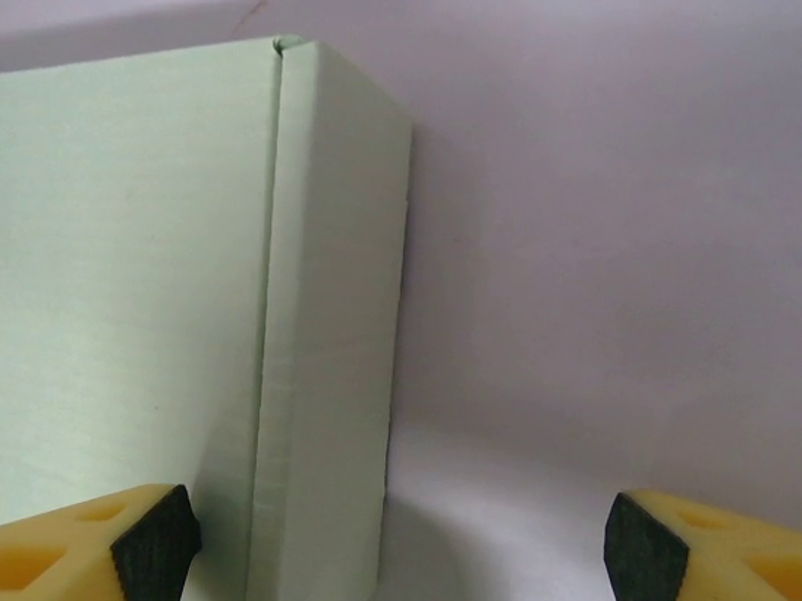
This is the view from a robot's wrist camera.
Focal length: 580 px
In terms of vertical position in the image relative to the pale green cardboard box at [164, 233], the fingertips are further down.
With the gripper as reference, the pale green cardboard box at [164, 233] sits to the left.
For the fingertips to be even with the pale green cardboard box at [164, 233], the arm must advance 2.1 centimeters.
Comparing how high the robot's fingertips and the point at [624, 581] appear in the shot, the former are higher.
